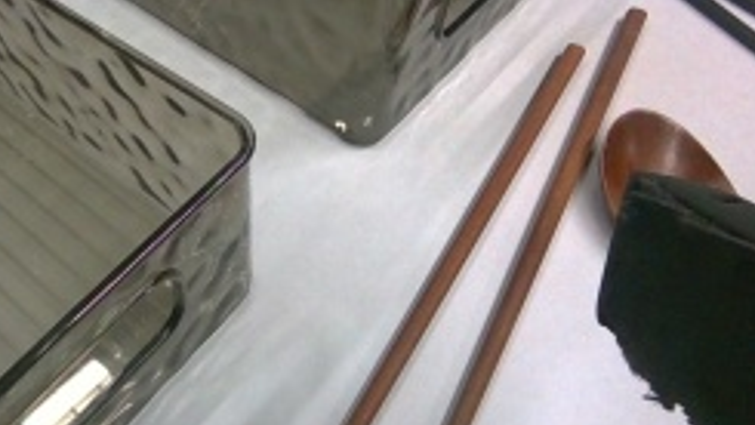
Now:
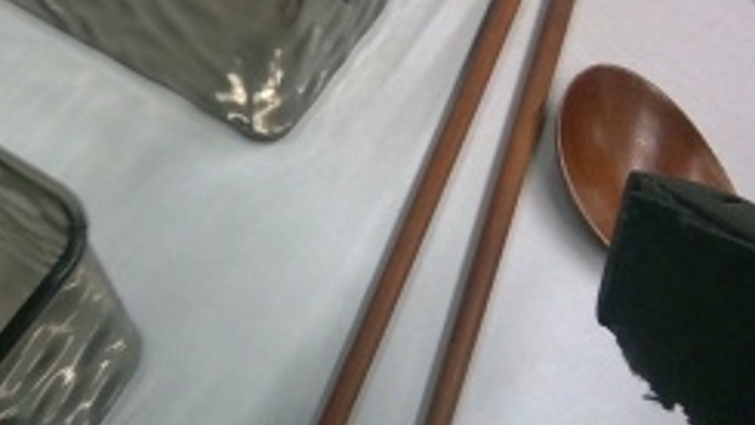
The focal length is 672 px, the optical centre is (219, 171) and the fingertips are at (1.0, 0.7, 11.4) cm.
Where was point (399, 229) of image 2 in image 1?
[465, 220]
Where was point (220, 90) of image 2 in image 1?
[330, 98]
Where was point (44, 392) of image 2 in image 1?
[198, 267]
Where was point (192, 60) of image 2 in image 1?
[312, 72]
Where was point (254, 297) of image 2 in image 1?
[341, 258]
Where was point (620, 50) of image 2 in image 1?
[663, 107]
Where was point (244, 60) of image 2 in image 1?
[356, 72]
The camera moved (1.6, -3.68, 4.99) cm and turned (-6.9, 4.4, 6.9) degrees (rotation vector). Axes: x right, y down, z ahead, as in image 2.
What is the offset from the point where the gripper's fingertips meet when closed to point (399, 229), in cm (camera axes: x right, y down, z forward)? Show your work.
Same point in image 1: (465, 220)
Lens distortion: small
With the camera's turn undone = (465, 220) rotated by (6.9, -4.4, -6.9) degrees = (407, 113)
Parallax in y = 113 − 229 = -116 px
Pixels from centre = 113 − 171 = -58 px
Depth = (focal length × move down − pixels from centre × move ahead) / parallax = (672 × (-3.68) − (-58) × 4.99) / (-116) = (-2472.96 − (-289.42)) / (-116) = -2183.54 / (-116) = 18.8 cm
Right of the camera = (x − centre x) × depth / focal length = (399 − 219) × 18.8 / 672 = 5.0 cm
Down from the camera = (y − centre y) × depth / focal length = (229 − 171) × 18.8 / 672 = 1.6 cm
Offset = (right, down, depth) − fingertips = (5.0, 1.6, 18.8) − (1.0, 0.7, 11.4) = (4.0, 0.9, 7.4) cm
If I closed now, would that point be between the fingertips? no
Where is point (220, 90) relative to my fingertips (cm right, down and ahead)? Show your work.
Same point in image 1: (330, 98)
Lens distortion: small
With the camera's turn undone = (330, 98) rotated by (6.9, -4.4, -6.9) degrees = (265, 6)
Parallax in y = 6 − 90 = -84 px
Pixels from centre = 6 − 171 = -165 px
Depth = (focal length × move down − pixels from centre × move ahead) / parallax = (672 × (-3.68) − (-165) × 4.99) / (-84) = (-2472.96 − (-823.35)) / (-84) = -1649.61 / (-84) = 19.6 cm
Right of the camera = (x − centre x) × depth / focal length = (220 − 219) × 19.6 / 672 = 0.0 cm
Down from the camera = (y − centre y) × depth / focal length = (90 − 171) × 19.6 / 672 = -2.4 cm
Offset = (right, down, depth) − fingertips = (0.0, -2.4, 19.6) − (1.0, 0.7, 11.4) = (-1.0, -3.1, 8.2) cm
If I closed now, would that point be between the fingertips? no
